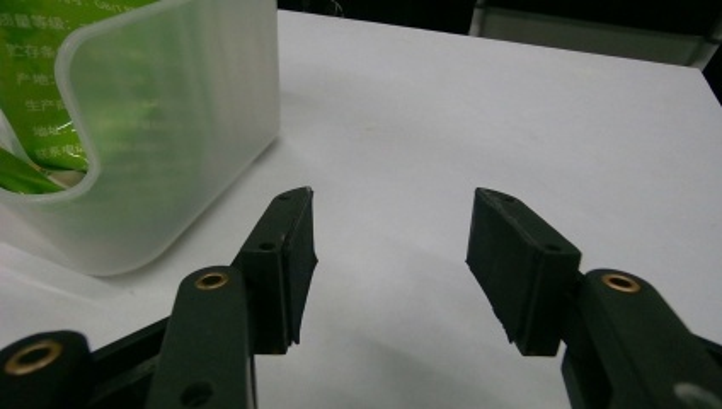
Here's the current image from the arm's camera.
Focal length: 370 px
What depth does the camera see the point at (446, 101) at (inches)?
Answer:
10.4 in
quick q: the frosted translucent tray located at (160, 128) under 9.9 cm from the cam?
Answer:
No
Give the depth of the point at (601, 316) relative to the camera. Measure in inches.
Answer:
2.4 in
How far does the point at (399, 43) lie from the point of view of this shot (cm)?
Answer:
34.9 cm
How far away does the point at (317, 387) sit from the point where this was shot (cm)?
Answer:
11.9 cm
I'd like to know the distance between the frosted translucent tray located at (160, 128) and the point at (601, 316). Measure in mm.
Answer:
138 mm
